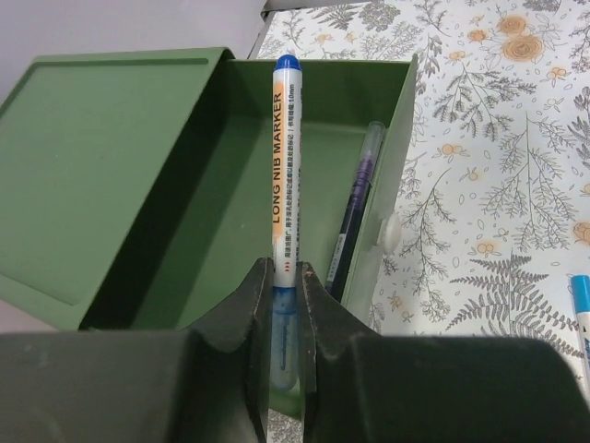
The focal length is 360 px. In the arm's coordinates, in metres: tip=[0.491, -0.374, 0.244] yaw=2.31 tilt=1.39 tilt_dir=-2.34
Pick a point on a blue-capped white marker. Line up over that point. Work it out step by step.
Blue-capped white marker: pixel (581, 281)
Going straight down, the gripper lands at: (284, 268)
Error right in the image ≈ 0.180 m
Error up in the image ≈ 0.043 m (as if seen from straight overhead; perspective puts the point's pixel below the landing spot)
Image right, in the arm's axes = (cos(yaw), sin(yaw)) = (cos(2.31), sin(2.31)) = (-0.674, 0.739)
Image up, in the arm's axes = (-sin(yaw), cos(yaw)) = (-0.739, -0.674)
Move = error right × image right + error up × image up = 0.180 × (-0.674, 0.739) + 0.043 × (-0.739, -0.674) = (-0.153, 0.104) m
Goal = tip + move = (0.491, -0.374) + (-0.153, 0.104) = (0.338, -0.270) m
Length of the move = √((-0.153)² + 0.104²) = 0.185 m
Lined up before the move (within 0.02 m)? 0.185 ≥ 0.02, so no
